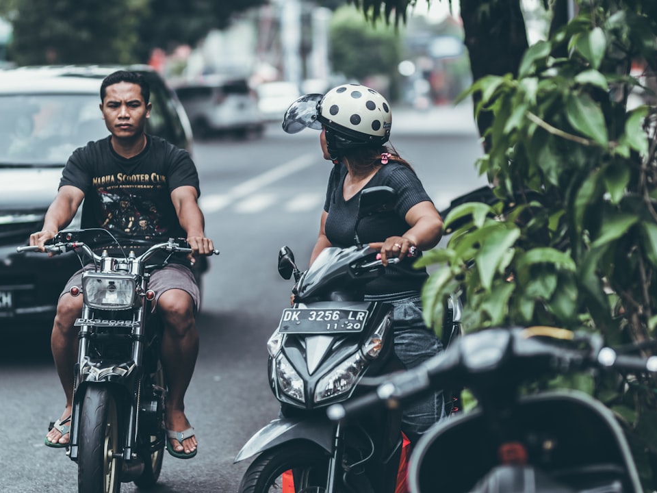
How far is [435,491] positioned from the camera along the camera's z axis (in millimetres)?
6575

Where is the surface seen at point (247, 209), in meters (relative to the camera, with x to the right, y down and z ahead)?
(-1.28, -0.59, 36.63)

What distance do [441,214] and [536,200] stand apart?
3.97m

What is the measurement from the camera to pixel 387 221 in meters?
8.76

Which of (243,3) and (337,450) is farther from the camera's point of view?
(243,3)

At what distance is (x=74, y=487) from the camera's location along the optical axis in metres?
10.7

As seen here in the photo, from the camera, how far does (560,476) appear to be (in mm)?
5850

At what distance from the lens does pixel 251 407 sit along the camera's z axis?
1364cm

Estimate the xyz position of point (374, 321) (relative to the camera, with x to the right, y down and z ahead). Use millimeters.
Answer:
(158, 257, 7954)

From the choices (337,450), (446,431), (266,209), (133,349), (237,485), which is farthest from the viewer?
(266,209)

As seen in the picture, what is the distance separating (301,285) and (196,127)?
6875 centimetres

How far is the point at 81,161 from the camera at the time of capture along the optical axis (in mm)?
10259

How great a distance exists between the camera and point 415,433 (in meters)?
8.29

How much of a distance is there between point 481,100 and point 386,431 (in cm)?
174

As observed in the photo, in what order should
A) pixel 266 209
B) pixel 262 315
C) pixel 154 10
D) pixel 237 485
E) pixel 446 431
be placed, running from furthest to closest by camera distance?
pixel 154 10
pixel 266 209
pixel 262 315
pixel 237 485
pixel 446 431

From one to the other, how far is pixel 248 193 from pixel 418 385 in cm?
3625

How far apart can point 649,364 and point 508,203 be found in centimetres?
280

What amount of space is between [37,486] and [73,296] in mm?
1663

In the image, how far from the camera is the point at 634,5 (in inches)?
284

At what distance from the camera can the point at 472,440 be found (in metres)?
6.44

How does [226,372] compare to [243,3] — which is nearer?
[226,372]

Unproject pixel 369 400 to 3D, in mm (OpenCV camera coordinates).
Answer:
(103, 383, 5754)

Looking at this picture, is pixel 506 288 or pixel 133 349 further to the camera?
pixel 133 349
